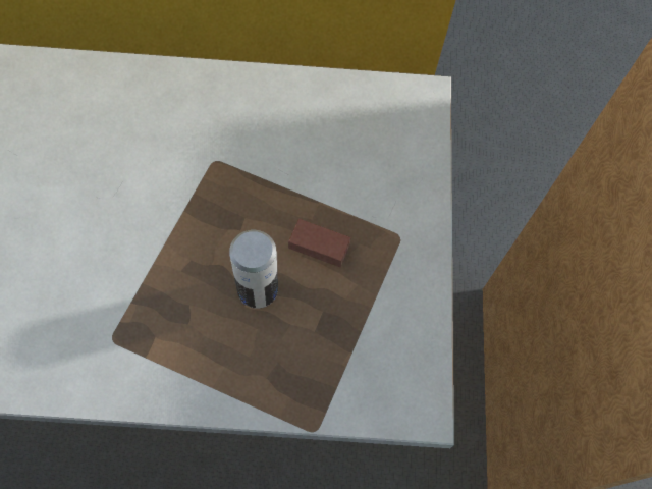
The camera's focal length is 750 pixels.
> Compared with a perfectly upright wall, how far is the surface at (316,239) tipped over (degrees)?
90
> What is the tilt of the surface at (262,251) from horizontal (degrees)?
0
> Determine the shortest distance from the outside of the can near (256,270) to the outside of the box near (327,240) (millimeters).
44
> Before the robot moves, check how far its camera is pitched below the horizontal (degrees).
67
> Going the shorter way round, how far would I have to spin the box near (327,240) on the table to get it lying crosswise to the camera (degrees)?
21
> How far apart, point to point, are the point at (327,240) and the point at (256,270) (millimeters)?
162
